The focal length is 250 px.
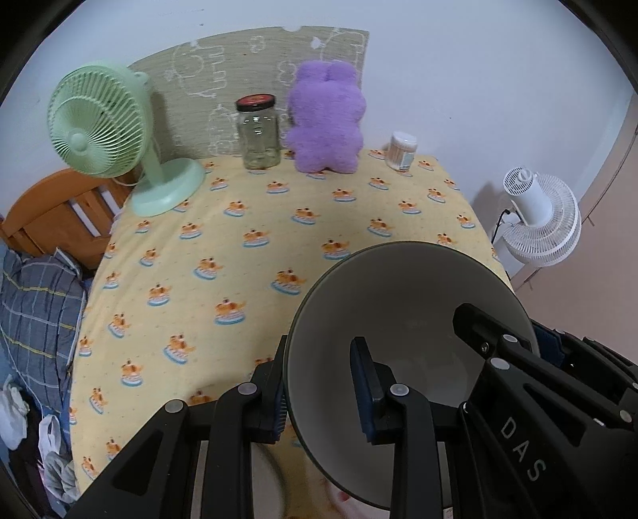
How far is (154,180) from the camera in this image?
1.203ft

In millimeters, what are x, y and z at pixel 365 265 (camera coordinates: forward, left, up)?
(118, -21, 7)

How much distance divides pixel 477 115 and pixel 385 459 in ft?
2.217

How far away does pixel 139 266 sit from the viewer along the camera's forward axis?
0.307m

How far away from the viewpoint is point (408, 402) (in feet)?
0.222

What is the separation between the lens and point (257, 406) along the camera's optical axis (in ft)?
0.233

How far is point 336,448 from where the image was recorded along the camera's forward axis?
86 mm

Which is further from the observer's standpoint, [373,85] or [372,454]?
[373,85]

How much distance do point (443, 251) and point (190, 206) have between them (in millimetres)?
408

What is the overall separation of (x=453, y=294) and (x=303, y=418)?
0.327 feet

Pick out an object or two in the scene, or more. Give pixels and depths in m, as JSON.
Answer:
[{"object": "yellow duck-print tablecloth", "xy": [279, 224], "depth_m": 0.357}]

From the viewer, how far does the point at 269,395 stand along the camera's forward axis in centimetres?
7.7

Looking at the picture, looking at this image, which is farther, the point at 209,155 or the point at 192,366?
the point at 209,155

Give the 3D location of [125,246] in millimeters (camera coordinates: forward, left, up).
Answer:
(324, 340, 56)

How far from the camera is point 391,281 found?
4.98 inches

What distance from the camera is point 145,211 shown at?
36.2 cm

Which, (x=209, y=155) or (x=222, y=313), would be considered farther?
(x=209, y=155)

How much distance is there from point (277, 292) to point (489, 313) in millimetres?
238
